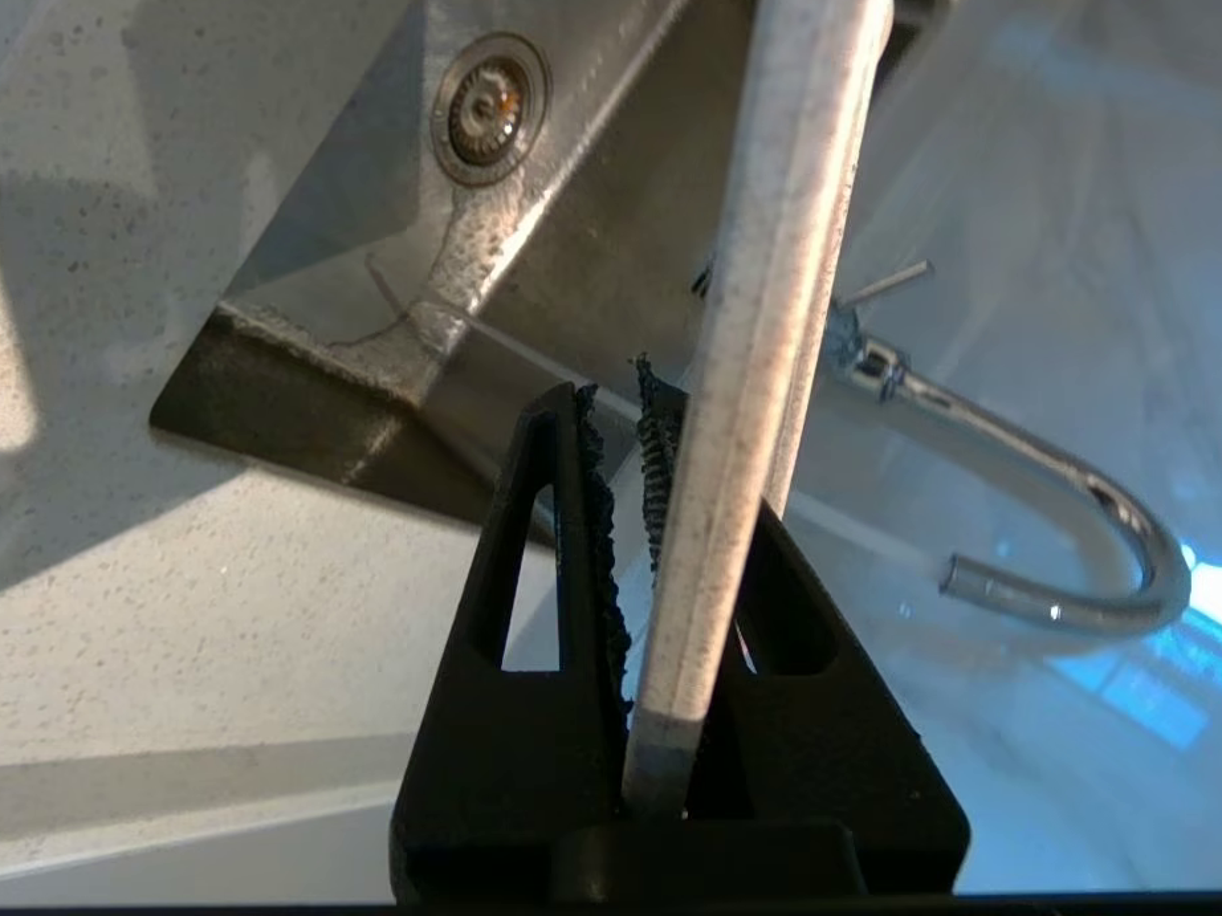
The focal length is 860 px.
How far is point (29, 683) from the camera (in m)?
0.35
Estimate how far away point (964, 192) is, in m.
0.70
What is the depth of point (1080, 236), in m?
0.65
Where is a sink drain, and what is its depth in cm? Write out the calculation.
Location: (489, 98)
Endpoints: (470, 184), (507, 34)
Span in pixels = sqrt((507 - 470)**2 + (184 - 34)**2) = 154 px
Actual span ~ 11.4 cm
Depth = focal length * actual span / span in pixels = 860 * 11.4 / 154 = 63.7 cm
